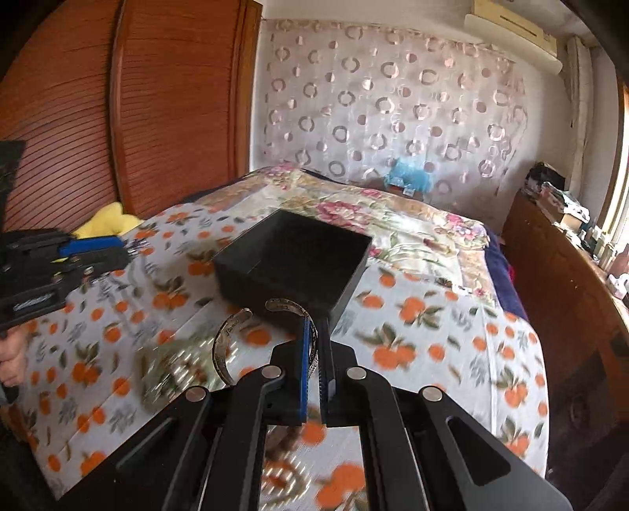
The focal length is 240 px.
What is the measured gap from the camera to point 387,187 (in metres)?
1.743

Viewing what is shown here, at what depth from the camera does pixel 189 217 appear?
393 millimetres

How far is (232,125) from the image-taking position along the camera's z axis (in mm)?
1128

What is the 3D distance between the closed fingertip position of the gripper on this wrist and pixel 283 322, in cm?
10.3

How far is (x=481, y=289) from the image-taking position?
748mm

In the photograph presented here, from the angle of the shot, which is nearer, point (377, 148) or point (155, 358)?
point (155, 358)

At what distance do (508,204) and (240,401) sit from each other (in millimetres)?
2312

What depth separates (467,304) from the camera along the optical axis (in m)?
0.275

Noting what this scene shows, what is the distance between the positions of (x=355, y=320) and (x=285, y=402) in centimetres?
18.6

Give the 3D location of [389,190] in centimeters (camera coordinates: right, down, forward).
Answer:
(58.3, -57.4, 172.8)

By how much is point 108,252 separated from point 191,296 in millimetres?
130

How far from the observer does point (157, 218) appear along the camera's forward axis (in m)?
0.385

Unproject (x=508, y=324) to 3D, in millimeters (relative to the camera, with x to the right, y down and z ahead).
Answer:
(272, 83, 248)

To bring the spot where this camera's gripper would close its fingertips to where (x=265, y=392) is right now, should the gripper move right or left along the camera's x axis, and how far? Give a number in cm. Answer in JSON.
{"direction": "left", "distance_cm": 1.7}

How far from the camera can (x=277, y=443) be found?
140 mm

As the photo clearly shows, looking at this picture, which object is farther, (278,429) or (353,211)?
(353,211)

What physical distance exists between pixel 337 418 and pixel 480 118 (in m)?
2.137

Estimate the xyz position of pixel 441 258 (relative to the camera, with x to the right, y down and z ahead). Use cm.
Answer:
(51.8, -2.9, 88.6)

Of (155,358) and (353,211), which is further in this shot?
(353,211)

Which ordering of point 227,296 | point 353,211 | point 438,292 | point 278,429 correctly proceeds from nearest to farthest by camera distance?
point 278,429 → point 227,296 → point 438,292 → point 353,211

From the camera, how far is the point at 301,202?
116.7 cm

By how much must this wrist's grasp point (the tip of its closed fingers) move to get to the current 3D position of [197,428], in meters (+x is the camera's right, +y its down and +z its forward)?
(-0.034, 0.010, -0.078)

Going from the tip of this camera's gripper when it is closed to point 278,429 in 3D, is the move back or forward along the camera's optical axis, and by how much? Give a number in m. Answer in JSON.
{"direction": "forward", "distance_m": 0.024}

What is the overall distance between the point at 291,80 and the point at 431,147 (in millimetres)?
1324

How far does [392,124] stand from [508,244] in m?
1.378

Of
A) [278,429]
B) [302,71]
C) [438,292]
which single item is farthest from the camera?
[302,71]

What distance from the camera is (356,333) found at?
9.30 inches
